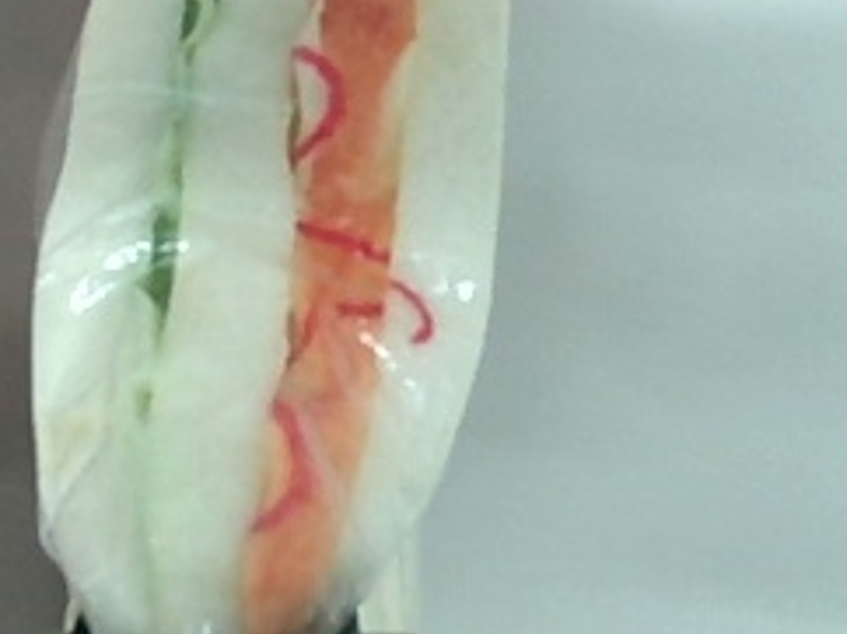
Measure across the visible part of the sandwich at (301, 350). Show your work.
Actual span ≈ 4.8 cm
Edge pixels: (34, 328), (477, 365)
Apparent span = √((477 − 34)² + (365 − 328)²) = 445 px
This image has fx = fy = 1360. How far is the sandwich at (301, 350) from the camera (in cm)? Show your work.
Distance from the camera = focal length × actual span / apparent span = 1360 × 4.8 / 445 = 14.7 cm
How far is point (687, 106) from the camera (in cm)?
28.0
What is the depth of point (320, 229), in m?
0.15
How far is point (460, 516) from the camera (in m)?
0.31
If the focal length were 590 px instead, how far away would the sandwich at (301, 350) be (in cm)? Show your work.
Distance from the camera = focal length × actual span / apparent span = 590 × 4.8 / 445 = 6.4 cm
